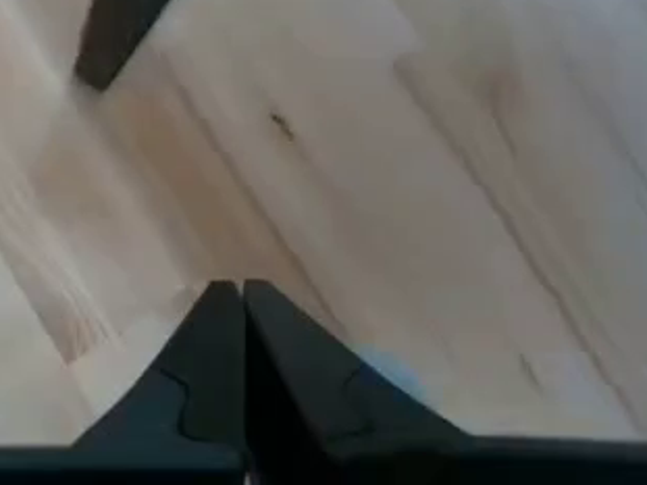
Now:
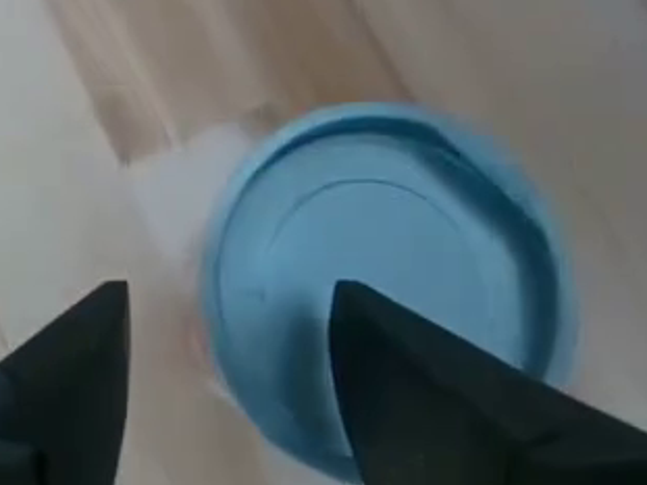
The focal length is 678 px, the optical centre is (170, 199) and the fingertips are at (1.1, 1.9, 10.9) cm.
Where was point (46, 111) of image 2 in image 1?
out of view
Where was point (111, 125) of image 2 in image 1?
[54, 330]
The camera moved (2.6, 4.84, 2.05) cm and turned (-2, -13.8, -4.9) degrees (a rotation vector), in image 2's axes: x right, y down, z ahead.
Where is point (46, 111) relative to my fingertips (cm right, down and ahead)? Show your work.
Match in image 1: out of view, so can't triangulate
Depth: about 17.9 cm
Right of the camera = (x - centre x) * depth / focal length = (46 - 170) * 17.9 / 678 = -3.3 cm
Down from the camera = (y - centre y) * depth / focal length = (111 - 199) * 17.9 / 678 = -2.3 cm
Offset = (right, down, depth) - fingertips = (-3.3, -2.3, 17.9) - (1.1, 1.9, 10.9) = (-4.4, -4.2, 7.0) cm
Between the fingers? no
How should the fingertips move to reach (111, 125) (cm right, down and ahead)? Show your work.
Match in image 1: (54, 330)
Lens distortion: small
Corrected for the turn = (54, 330) rotated by (2, 13.8, 4.9) degrees = (209, 301)
Parallax in y = 301 - 125 = 176 px
Pixels from centre = 301 - 199 = 102 px
Depth = (focal length * move down - pixels from centre * move ahead) / parallax = (678 * 4.84 - 102 * 2.05) / 176 = (3281.52 - 209.1) / 176 = 3072.42 / 176 = 17.5 cm
Right of the camera = (x - centre x) * depth / focal length = (111 - 170) * 17.5 / 678 = -1.5 cm
Down from the camera = (y - centre y) * depth / focal length = (125 - 199) * 17.5 / 678 = -1.9 cm
Offset = (right, down, depth) - fingertips = (-1.5, -1.9, 17.5) - (1.1, 1.9, 10.9) = (-2.6, -3.8, 6.6) cm
Between the fingers? no
